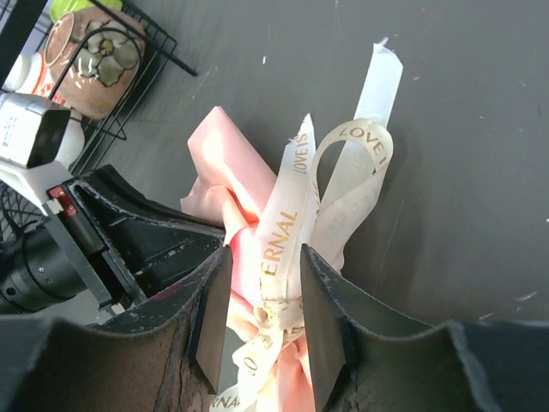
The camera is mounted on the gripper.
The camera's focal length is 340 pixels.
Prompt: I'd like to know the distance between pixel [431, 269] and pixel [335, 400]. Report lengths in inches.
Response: Close to 6.0 inches.

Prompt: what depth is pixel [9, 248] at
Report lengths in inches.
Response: Looks like 9.4 inches.

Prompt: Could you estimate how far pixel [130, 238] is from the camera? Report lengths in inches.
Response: 9.2 inches.

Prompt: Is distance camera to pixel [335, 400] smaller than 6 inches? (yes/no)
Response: yes

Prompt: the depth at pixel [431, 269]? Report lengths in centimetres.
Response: Its depth is about 20.3 centimetres.

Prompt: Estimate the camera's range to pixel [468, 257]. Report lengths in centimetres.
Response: Looks like 19.3 centimetres.

